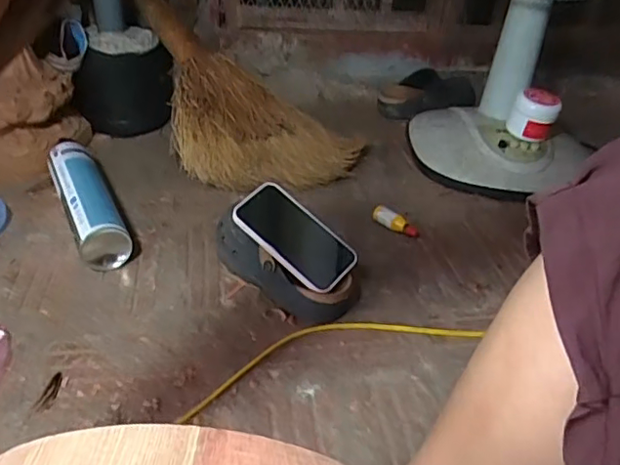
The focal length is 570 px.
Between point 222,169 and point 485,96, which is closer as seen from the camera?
point 222,169

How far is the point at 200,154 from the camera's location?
864 millimetres

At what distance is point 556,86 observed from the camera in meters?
1.284

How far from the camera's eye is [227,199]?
2.841 ft

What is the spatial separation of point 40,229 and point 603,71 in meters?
1.197

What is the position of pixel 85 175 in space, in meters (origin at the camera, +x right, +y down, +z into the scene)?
(-0.313, -0.080, 0.788)

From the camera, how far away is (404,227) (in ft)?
2.699

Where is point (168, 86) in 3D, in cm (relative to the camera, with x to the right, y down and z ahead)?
(-24.1, -24.8, 96.6)

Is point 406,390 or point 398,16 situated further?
point 398,16

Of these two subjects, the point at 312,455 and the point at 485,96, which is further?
the point at 485,96

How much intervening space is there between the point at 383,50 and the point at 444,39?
0.407 feet

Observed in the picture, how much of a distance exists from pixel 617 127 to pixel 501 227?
720 millimetres

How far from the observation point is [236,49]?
1.104 metres

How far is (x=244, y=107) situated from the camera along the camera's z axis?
922 mm

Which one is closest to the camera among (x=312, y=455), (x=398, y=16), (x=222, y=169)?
(x=312, y=455)

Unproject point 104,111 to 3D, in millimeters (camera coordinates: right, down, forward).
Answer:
(-362, -213, 999)

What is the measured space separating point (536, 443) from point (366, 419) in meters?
0.289

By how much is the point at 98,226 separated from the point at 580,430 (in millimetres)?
579

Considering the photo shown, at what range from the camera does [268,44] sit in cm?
109.8

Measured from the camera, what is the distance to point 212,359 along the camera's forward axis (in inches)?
24.34

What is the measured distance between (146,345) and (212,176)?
0.313 m

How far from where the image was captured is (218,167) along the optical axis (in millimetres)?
855

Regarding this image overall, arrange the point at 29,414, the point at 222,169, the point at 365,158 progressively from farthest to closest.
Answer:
the point at 365,158, the point at 222,169, the point at 29,414
